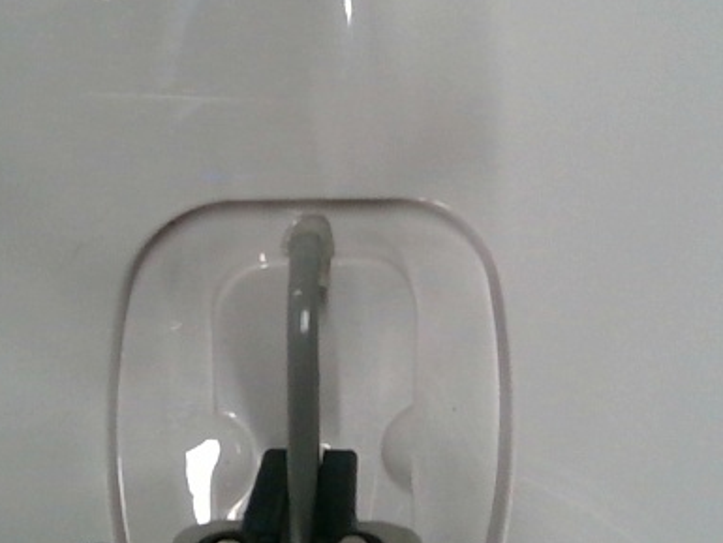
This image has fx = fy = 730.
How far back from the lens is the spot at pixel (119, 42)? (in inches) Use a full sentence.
The camera sees the spot at pixel (119, 42) at a depth of 6.1 inches.

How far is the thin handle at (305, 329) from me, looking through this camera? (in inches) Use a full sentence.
From the lens, the thin handle at (305, 329) is about 6.0 inches away.

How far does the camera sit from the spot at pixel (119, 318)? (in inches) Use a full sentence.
Looking through the camera, the spot at pixel (119, 318) is about 6.7 inches away.

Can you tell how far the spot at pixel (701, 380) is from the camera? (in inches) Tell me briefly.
The spot at pixel (701, 380) sits 7.4 inches from the camera.

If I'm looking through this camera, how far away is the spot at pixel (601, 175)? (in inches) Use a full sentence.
In camera coordinates, the spot at pixel (601, 175) has a depth of 6.8 inches.

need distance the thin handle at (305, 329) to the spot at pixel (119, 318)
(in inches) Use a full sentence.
The thin handle at (305, 329) and the spot at pixel (119, 318) sit about 1.9 inches from each other.

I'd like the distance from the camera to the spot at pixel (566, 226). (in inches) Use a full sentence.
The z-distance from the camera to the spot at pixel (566, 226) is 6.9 inches.

